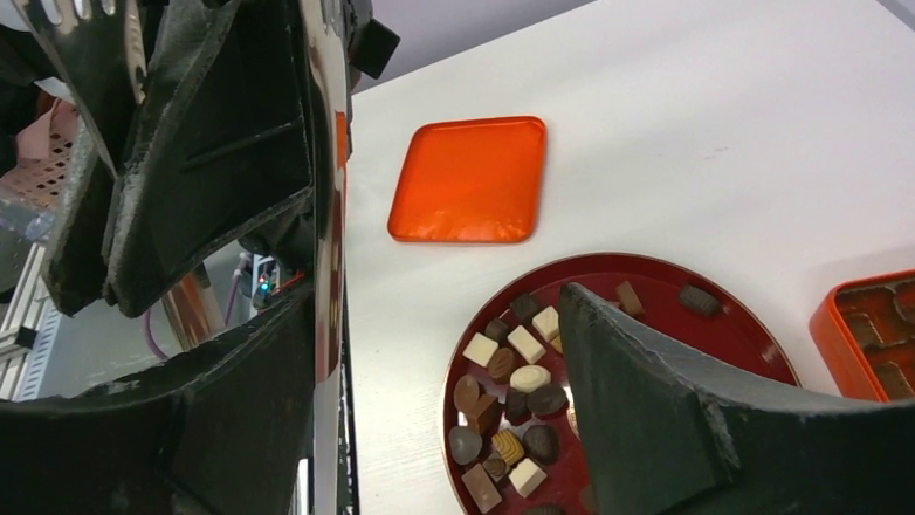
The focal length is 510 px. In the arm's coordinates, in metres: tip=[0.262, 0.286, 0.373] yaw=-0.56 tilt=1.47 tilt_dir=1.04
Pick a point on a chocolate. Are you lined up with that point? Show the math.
Chocolate: pixel (539, 435)
Where the gripper would land if lowered vertically: (564, 471)
Gap right in the picture ≈ -0.015 m
Gap up in the picture ≈ 0.028 m
Picture right, in the arm's axes = (cos(yaw), sin(yaw)) = (cos(-0.56), sin(-0.56)) = (0.847, -0.531)
Picture up, in the arm's axes = (-sin(yaw), cos(yaw)) = (0.531, 0.847)
Move = gap right × picture right + gap up × picture up = -0.015 × (0.847, -0.531) + 0.028 × (0.531, 0.847) = (0.002, 0.032) m
Target = tip + move = (0.262, 0.286) + (0.002, 0.032) = (0.264, 0.318) m
Distance to move = √(0.002² + 0.032²) = 0.032 m
Lined up (within 0.02 m)? 0.032 ≥ 0.02, so no
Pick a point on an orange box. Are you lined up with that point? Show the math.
Orange box: pixel (876, 332)
Where the gripper would land if lowered vertically: (564, 471)
Gap right in the picture ≈ 0.256 m
Gap up in the picture ≈ 0.084 m
Picture right, in the arm's axes = (cos(yaw), sin(yaw)) = (cos(-0.56), sin(-0.56)) = (0.847, -0.531)
Picture up, in the arm's axes = (-sin(yaw), cos(yaw)) = (0.531, 0.847)
Move = gap right × picture right + gap up × picture up = 0.256 × (0.847, -0.531) + 0.084 × (0.531, 0.847) = (0.261, -0.065) m
Target = tip + move = (0.262, 0.286) + (0.261, -0.065) = (0.523, 0.221) m
Distance to move = √(0.261² + (-0.065)²) = 0.269 m
Lined up (within 0.02 m)? 0.269 ≥ 0.02, so no
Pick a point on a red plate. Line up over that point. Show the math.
Red plate: pixel (728, 336)
Where the gripper would land if lowered vertically: (564, 471)
Gap right in the picture ≈ 0.159 m
Gap up in the picture ≈ 0.104 m
Picture right, in the arm's axes = (cos(yaw), sin(yaw)) = (cos(-0.56), sin(-0.56)) = (0.847, -0.531)
Picture up, in the arm's axes = (-sin(yaw), cos(yaw)) = (0.531, 0.847)
Move = gap right × picture right + gap up × picture up = 0.159 × (0.847, -0.531) + 0.104 × (0.531, 0.847) = (0.190, 0.004) m
Target = tip + move = (0.262, 0.286) + (0.190, 0.004) = (0.452, 0.290) m
Distance to move = √(0.190² + 0.004²) = 0.190 m
Lined up before moving (within 0.02 m)? 0.190 ≥ 0.02, so no
